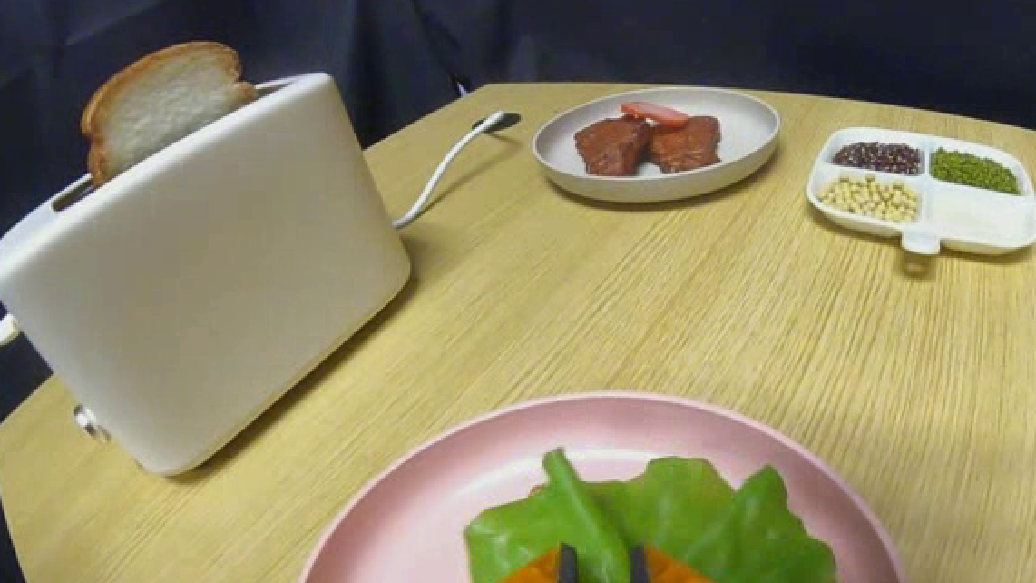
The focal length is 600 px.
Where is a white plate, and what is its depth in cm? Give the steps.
Pixel: (752, 122)
Opposite edges: (537, 159), (777, 129)
Size in pixels = sqrt((777 - 537)^2 + (159 - 129)^2) = 242 px
Real size: about 19.8 cm
Depth = focal length * real size / size in pixels = 600 * 19.8 / 242 = 49.1 cm
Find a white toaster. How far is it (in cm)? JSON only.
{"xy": [187, 280], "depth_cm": 22.7}
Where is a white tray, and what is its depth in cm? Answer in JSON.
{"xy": [977, 222], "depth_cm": 30.2}
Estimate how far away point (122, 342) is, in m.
0.204
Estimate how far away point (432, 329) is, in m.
0.332
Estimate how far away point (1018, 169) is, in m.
0.338
